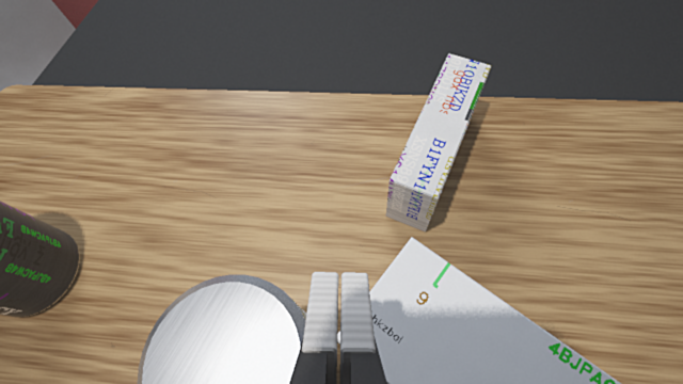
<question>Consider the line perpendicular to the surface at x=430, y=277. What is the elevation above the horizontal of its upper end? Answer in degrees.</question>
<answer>90</answer>
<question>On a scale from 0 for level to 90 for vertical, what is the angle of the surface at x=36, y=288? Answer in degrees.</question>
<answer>90</answer>
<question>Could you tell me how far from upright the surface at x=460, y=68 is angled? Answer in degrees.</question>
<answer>90</answer>
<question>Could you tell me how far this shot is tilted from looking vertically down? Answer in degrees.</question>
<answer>26</answer>
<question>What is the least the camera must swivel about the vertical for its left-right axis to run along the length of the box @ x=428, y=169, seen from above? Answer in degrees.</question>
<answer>65</answer>
